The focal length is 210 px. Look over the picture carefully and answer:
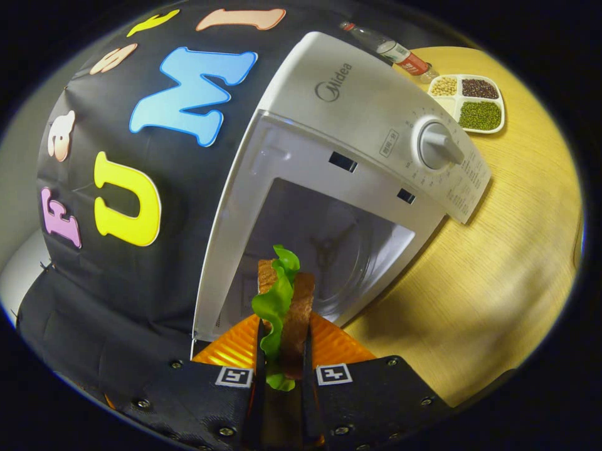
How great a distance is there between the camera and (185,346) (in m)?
0.537

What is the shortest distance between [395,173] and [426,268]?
0.180m

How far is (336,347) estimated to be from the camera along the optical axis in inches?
3.32

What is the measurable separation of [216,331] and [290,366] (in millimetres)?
183

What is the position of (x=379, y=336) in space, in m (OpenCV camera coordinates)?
(0.129, 0.196, 0.253)

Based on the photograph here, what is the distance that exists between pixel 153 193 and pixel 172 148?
14.8 centimetres

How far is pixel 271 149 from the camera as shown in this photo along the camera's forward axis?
4.43 inches

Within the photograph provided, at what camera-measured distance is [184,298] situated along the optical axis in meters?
0.552

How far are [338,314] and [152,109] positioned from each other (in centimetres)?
68.7

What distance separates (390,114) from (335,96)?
0.037 metres

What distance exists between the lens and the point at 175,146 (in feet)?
1.333

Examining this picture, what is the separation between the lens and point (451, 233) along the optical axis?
20.5cm

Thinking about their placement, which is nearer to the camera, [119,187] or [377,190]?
[377,190]

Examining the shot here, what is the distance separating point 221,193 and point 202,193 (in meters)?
0.053

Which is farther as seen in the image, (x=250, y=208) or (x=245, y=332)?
(x=250, y=208)

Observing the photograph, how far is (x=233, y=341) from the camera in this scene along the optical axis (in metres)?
0.088

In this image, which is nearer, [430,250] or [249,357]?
[249,357]

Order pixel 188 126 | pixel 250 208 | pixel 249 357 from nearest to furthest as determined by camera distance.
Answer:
1. pixel 249 357
2. pixel 250 208
3. pixel 188 126

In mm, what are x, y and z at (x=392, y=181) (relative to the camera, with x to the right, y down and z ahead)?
(76, -41, 148)

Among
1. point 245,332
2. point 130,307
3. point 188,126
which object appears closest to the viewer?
point 245,332

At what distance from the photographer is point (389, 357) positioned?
0.063 metres

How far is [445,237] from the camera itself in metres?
0.211

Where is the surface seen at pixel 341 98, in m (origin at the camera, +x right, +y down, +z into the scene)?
(0.024, -0.076, 0.085)
